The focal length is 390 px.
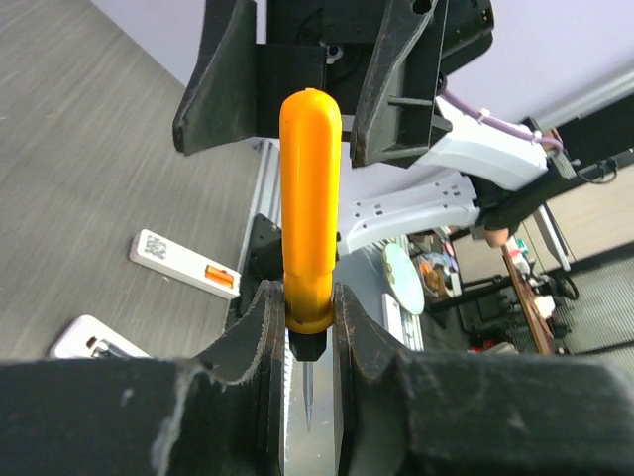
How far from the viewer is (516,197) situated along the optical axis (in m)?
0.460

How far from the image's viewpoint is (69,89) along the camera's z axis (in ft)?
1.542

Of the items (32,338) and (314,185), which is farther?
(32,338)

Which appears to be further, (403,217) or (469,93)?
(469,93)

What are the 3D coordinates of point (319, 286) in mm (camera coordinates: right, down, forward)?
(0, 14, 119)

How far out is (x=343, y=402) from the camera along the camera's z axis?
6.4 centimetres

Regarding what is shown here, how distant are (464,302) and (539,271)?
0.708 metres

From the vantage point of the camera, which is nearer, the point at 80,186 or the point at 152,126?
the point at 80,186

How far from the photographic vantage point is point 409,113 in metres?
0.189

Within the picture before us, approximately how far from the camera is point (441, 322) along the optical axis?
3533 mm

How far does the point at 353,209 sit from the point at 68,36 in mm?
437

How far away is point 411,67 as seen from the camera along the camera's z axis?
0.185 m

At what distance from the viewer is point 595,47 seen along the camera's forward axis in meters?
0.640

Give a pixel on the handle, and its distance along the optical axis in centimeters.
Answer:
(310, 198), 10.5 centimeters

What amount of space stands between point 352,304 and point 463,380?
3.16 inches

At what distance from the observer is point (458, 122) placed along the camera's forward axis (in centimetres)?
36.5

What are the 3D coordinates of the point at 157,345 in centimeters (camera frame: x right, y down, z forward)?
(-17.5, 11.4, 42.0)

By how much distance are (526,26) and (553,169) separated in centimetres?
33.4
